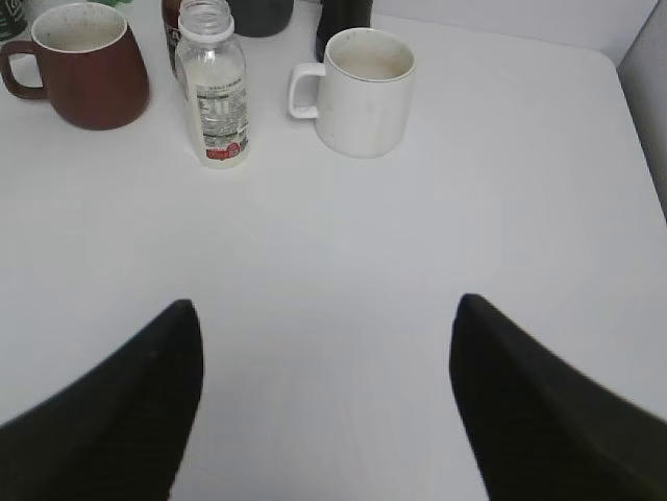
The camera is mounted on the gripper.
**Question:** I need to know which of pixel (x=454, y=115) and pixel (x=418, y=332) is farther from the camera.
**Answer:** Pixel (x=454, y=115) lies farther out.

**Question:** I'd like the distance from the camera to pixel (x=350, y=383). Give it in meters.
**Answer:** Maybe 0.353 m.

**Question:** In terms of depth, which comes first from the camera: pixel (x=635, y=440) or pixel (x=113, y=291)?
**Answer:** Pixel (x=635, y=440), by the look of it.

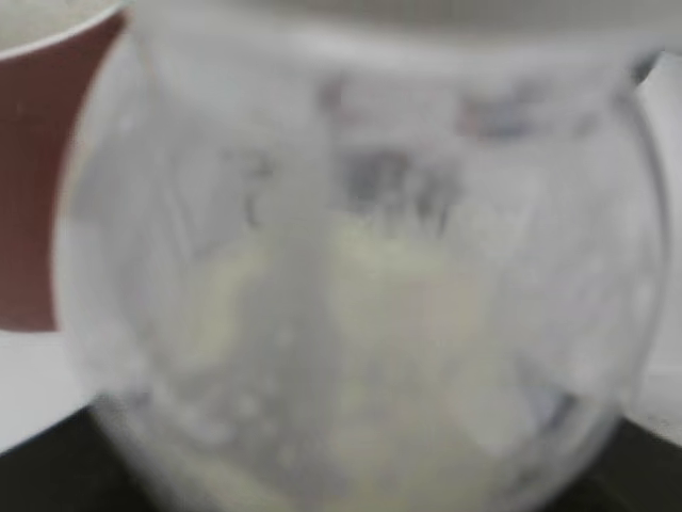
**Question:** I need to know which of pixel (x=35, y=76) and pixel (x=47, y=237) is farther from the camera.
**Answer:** Pixel (x=47, y=237) lies farther out.

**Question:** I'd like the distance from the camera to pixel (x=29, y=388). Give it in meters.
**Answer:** Maybe 0.139 m.

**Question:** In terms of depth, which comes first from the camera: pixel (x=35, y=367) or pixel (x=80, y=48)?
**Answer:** Pixel (x=80, y=48), by the look of it.

